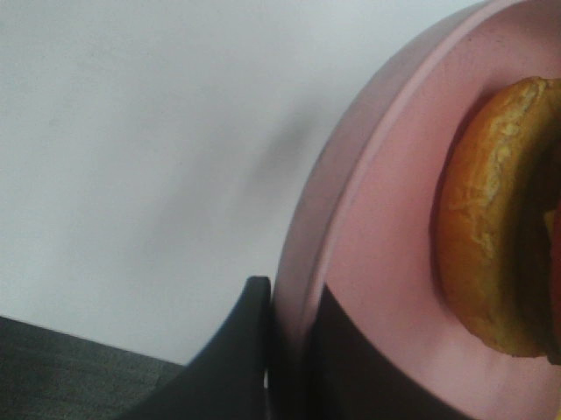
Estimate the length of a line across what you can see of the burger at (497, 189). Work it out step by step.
Real size ≈ 8.5 cm
Endpoints: (497, 94), (497, 350)
Size in the image = 350 - 94 = 256 px
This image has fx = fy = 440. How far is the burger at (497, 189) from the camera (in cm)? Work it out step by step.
Depth = focal length * real size / size in the image = 440 * 8.5 / 256 = 14.6 cm
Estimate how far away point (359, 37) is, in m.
0.294
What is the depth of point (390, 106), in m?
0.090
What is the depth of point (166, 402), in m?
0.063
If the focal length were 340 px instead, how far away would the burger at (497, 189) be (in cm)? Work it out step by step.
Depth = focal length * real size / size in the image = 340 * 8.5 / 256 = 11.3 cm
